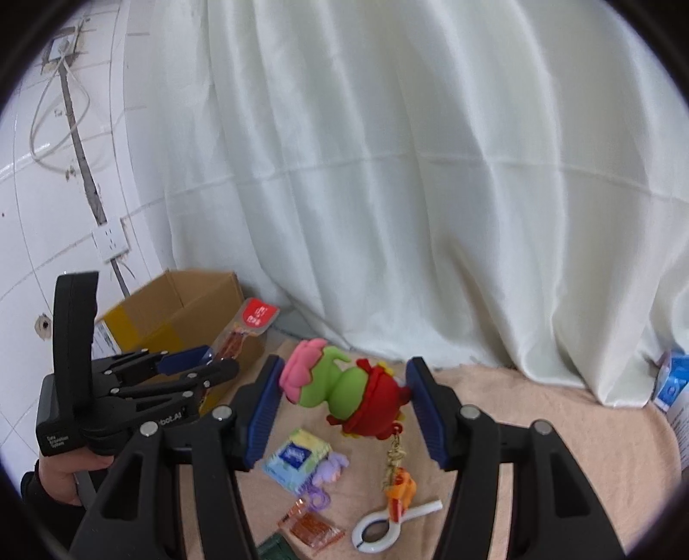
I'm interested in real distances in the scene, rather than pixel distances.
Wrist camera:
Length of the straight line joining pixel (342, 176) and pixel (219, 92)? 8.6 inches
Say the depth of pixel (425, 480). 8.7 inches
Judging from the image, how far is pixel (262, 470) from pixel (425, 480)? 7.4 inches
